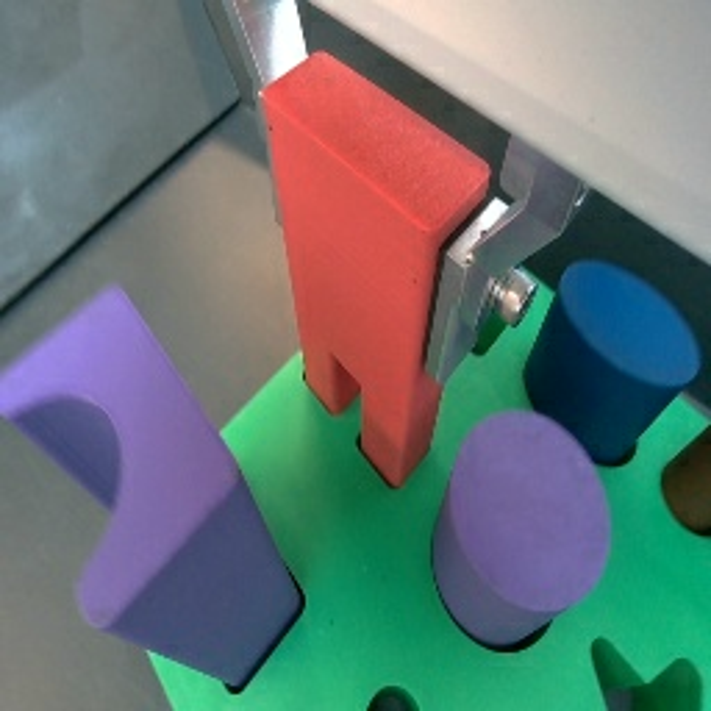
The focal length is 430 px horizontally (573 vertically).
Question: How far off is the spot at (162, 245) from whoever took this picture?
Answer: about 12.9 in

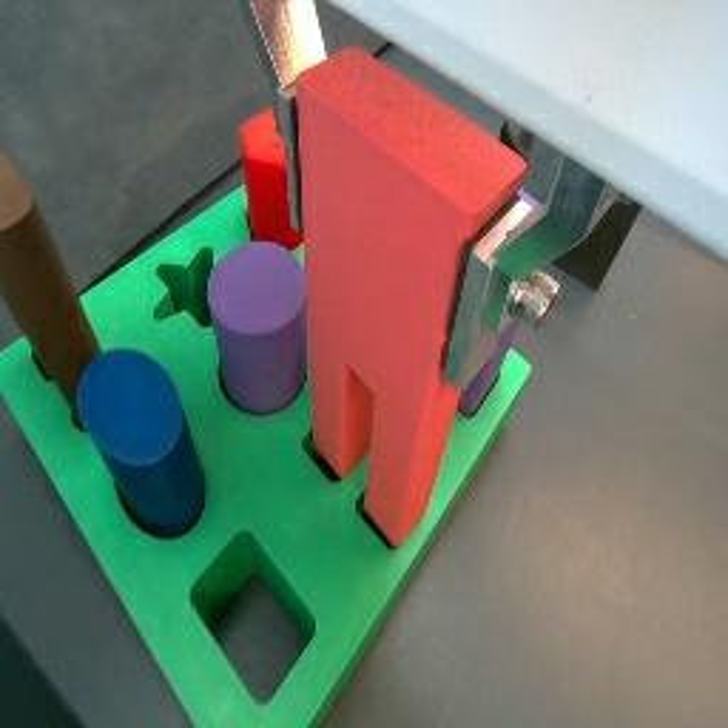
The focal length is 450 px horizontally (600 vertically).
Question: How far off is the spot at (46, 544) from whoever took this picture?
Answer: about 10.0 in

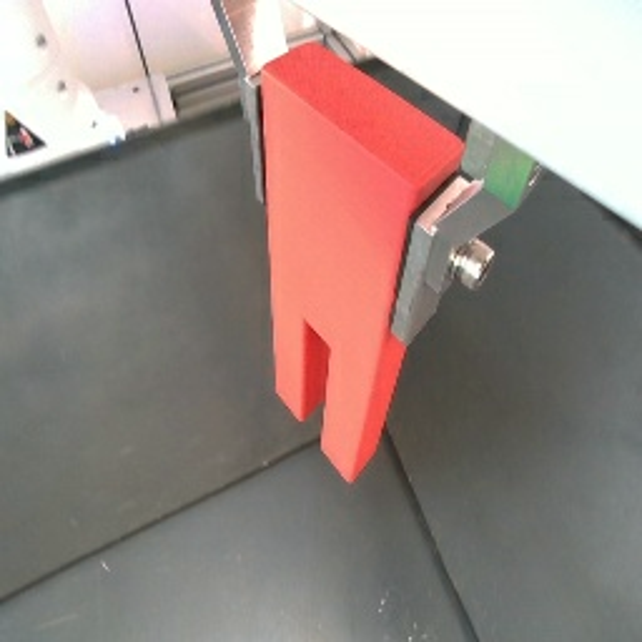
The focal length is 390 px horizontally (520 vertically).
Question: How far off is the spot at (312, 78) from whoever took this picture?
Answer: about 4.9 in

